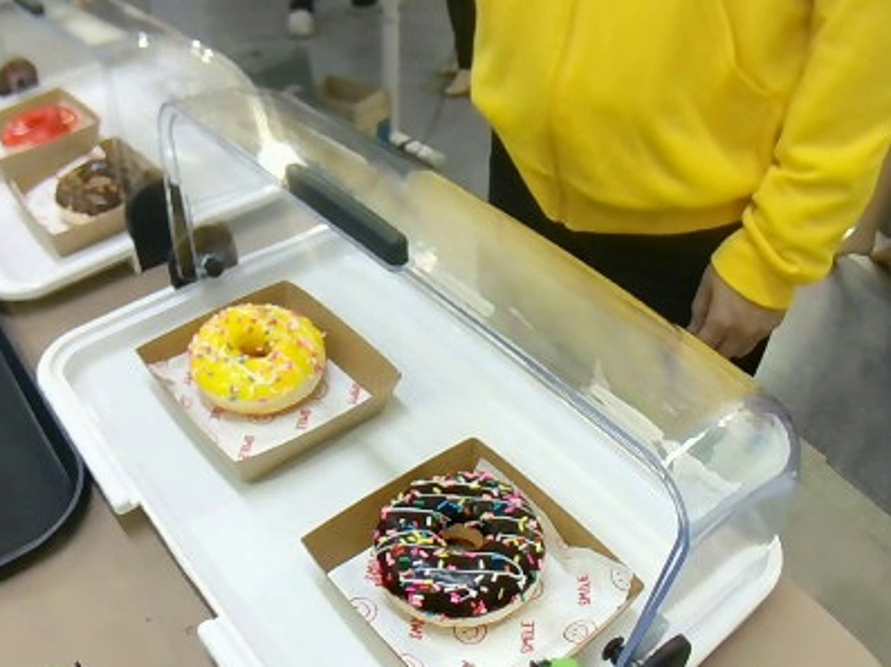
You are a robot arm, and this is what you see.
Planning a pinch grasp: is the donut @ <458, 544> narrower than the 0.2m finger gap?
Yes.

Looking at this photo, what's the depth of the donut @ <458, 544>, in meters?
About 0.449m.

